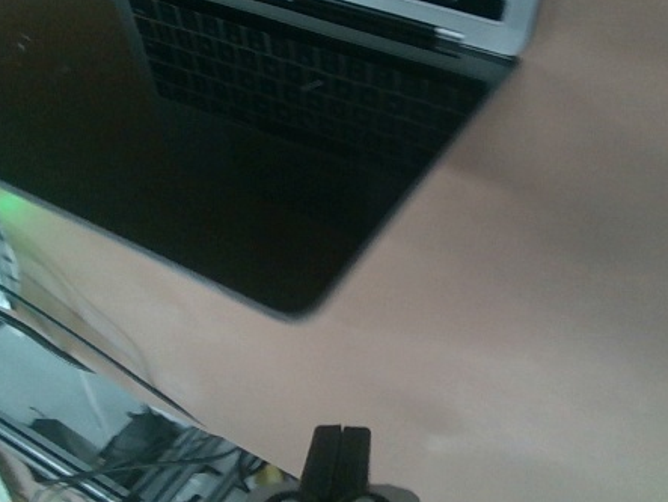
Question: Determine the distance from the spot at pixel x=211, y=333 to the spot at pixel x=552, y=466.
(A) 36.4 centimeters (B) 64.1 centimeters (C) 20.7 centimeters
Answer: A

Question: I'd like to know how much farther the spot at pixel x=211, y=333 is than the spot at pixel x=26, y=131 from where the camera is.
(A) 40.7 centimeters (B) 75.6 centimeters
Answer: A

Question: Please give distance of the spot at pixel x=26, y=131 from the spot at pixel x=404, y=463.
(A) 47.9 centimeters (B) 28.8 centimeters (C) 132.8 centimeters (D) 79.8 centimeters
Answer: A

